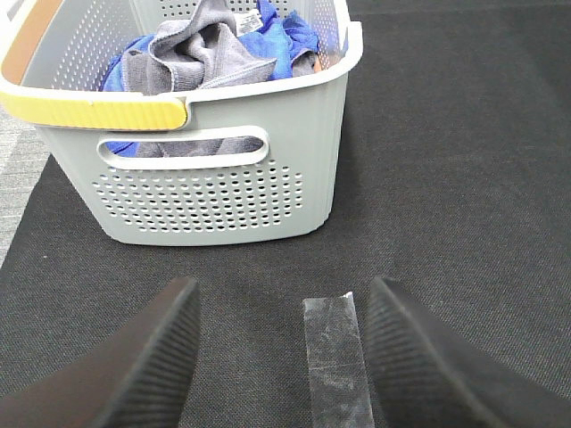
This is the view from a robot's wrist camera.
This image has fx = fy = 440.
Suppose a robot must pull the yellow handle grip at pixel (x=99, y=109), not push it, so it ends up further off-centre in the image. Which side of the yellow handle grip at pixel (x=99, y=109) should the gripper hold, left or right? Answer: left
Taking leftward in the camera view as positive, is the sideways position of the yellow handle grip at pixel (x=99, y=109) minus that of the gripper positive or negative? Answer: positive
